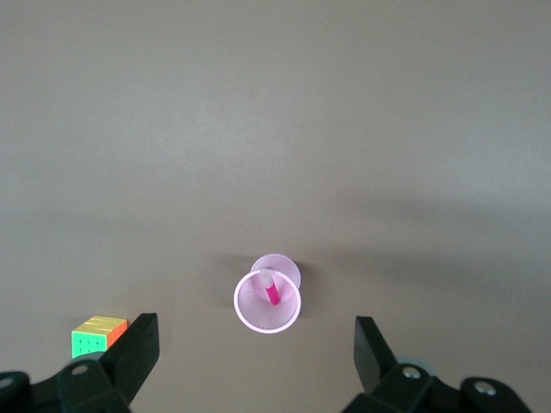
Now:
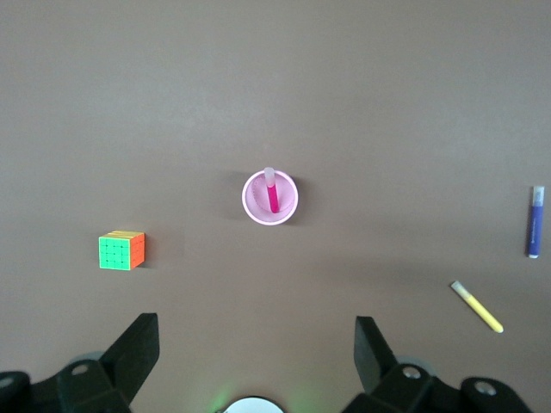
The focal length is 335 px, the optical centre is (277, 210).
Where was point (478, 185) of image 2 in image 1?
[521, 277]
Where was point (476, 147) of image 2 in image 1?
[519, 232]
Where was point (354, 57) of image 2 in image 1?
[371, 125]
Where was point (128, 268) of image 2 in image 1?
hidden
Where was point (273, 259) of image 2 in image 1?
[274, 354]
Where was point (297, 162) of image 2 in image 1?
[303, 245]
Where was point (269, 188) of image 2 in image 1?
[267, 289]
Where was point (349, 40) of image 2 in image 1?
[365, 106]
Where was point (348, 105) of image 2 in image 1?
[363, 181]
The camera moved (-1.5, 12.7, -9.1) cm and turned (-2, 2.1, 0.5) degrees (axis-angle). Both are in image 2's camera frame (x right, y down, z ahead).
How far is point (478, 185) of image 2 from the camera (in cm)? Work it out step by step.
Same point in image 1: (521, 277)
Lens distortion: small
Corrected for the turn = (521, 277) rotated by (2, -2.1, -0.5) degrees = (502, 261)
Shift in y = 261 - 185 = 76 px
Pixels from centre = 261 - 210 = 51 px
Depth = (focal length · move down - pixels from centre · move ahead) / shift = (335 · 12.7 - 51 · (-9.1)) / 76 = (4254.5 - (-464.1)) / 76 = 4718.6 / 76 = 62.1 cm
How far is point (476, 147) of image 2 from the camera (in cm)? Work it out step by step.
Same point in image 1: (519, 232)
Lens distortion: small
Corrected for the turn = (519, 232) rotated by (2, -2.1, -0.5) degrees = (501, 218)
Shift in y = 218 - 147 = 71 px
Pixels from centre = 218 - 210 = 8 px
Depth = (focal length · move down - pixels from centre · move ahead) / shift = (335 · 12.7 - 8 · (-9.1)) / 71 = (4254.5 - (-72.8)) / 71 = 4327.3 / 71 = 60.9 cm
